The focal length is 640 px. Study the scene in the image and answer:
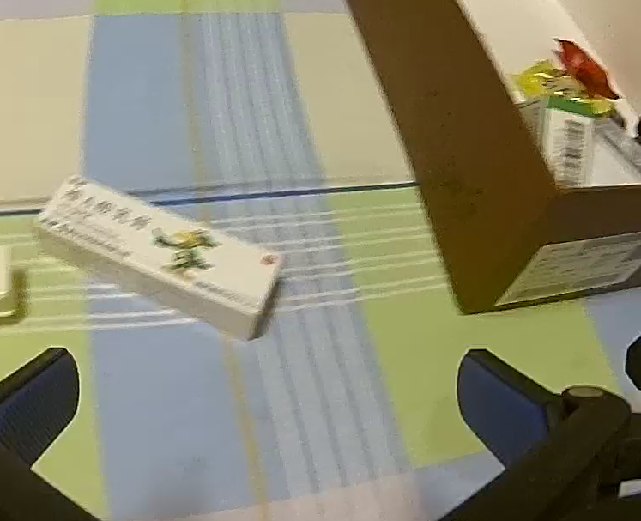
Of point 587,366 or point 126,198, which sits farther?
point 587,366

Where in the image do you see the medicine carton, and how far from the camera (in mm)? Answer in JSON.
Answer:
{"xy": [161, 255], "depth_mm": 313}

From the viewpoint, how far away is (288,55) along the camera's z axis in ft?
1.475

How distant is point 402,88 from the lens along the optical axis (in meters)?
0.411

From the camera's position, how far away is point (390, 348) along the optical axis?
0.344 m

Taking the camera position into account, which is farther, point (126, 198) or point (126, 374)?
point (126, 198)

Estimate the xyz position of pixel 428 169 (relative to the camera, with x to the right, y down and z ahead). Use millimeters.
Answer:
(67, -55, 390)

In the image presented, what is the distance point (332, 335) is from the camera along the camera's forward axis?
1.115 feet

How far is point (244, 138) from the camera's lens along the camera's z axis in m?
0.398

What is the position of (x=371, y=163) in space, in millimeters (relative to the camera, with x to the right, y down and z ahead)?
(33, -62, 412)

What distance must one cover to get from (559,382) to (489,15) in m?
0.346

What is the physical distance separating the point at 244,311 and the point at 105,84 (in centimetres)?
19.6

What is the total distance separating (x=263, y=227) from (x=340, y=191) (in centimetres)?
5.8

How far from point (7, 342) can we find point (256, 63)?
258 mm

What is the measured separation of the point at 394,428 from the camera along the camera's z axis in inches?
12.52

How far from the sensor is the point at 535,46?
529 millimetres

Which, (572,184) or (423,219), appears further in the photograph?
(423,219)

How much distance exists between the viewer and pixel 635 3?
19.00 inches
